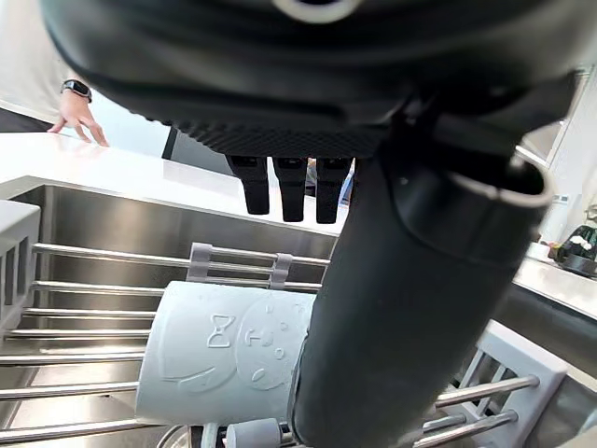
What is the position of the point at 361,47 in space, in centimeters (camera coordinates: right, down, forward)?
(0.7, -2.7, 4.0)

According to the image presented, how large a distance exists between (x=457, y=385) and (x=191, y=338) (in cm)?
23.4

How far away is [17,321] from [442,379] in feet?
0.903

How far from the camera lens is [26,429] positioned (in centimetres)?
9.9

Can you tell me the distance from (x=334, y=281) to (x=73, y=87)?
3.519 feet

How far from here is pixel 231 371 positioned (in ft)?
0.413

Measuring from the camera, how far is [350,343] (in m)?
0.063

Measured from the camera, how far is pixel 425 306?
0.182 feet

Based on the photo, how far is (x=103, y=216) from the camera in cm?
31.8

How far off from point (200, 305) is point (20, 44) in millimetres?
1193

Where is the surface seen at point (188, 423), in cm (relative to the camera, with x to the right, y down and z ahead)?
(-5.5, 8.4, 12.6)

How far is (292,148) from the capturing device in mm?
76

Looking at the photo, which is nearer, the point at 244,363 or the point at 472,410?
the point at 244,363

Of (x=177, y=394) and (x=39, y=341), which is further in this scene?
(x=39, y=341)

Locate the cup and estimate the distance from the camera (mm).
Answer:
(224, 364), 126 mm

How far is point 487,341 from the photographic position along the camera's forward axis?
23.3 cm

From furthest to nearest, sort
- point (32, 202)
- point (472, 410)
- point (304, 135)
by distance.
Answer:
point (32, 202)
point (472, 410)
point (304, 135)

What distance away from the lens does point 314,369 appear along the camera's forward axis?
7.2 cm
